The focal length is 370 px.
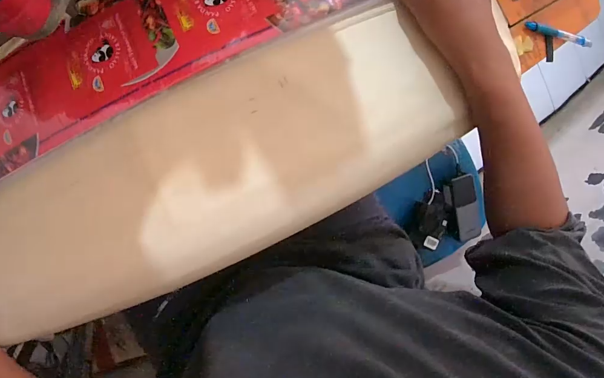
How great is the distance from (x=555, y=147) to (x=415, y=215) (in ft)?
2.295

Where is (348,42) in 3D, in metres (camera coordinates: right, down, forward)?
(0.040, -0.120, 0.290)

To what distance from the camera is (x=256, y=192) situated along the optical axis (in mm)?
304

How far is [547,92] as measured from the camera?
1277mm

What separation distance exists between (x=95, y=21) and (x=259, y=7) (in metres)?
0.143

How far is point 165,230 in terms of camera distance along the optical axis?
0.296 metres

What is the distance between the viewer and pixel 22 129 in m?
0.254

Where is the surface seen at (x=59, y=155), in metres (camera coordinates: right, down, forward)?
(-0.205, -0.021, 0.266)

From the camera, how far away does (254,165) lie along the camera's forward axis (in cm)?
29.9

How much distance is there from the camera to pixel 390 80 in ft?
0.993

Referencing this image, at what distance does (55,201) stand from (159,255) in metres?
0.104

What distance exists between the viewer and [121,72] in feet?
0.860

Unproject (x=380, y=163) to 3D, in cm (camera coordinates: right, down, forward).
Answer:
(6.9, -2.1, 32.1)

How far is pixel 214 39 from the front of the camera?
10.61 inches

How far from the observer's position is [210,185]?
295 mm
